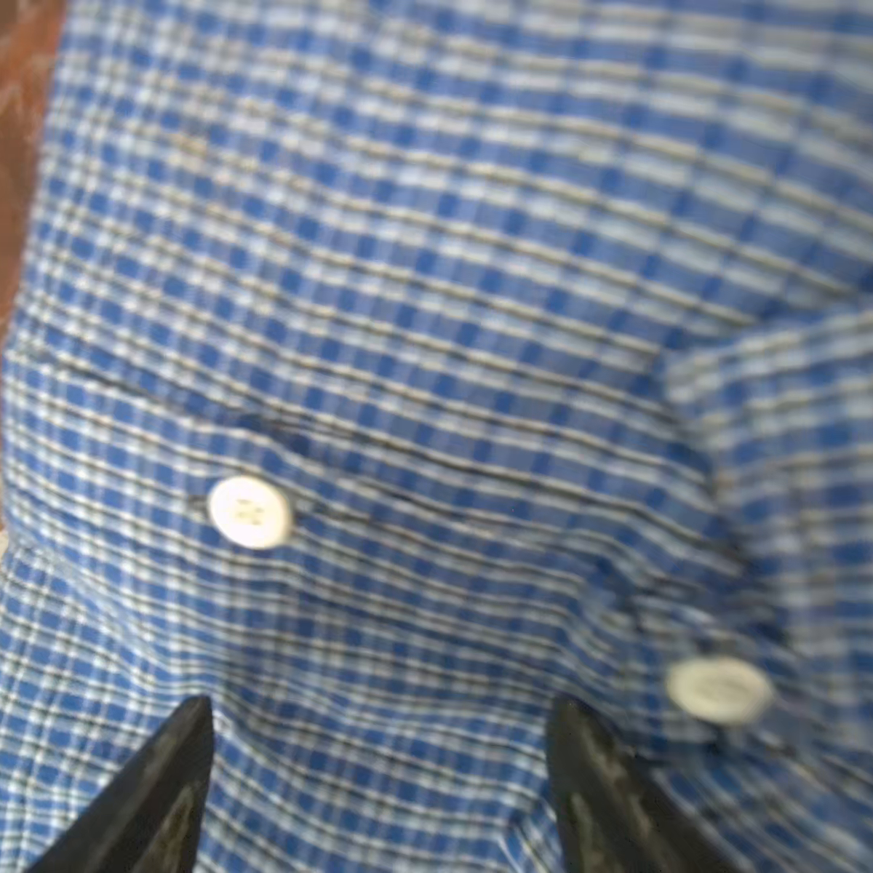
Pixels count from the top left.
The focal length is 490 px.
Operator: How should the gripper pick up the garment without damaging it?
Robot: Pinch a raised fold of the fabric gently and lift slowly, keeping the jaws clear of the buttons so they don't get pulled off.
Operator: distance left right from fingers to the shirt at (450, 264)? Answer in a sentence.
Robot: Taken left-right from the claw, the shirt at (450, 264) is located 1.0 centimetres to the right.
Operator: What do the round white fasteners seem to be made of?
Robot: Probably plastic
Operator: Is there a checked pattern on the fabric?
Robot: Yes, the fabric has a checked pattern.
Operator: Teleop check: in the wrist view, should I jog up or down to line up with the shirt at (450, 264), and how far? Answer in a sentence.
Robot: From the hand camera's perspective, the shirt at (450, 264) is offset from the gripper centerline by 7.7 centimetres up.
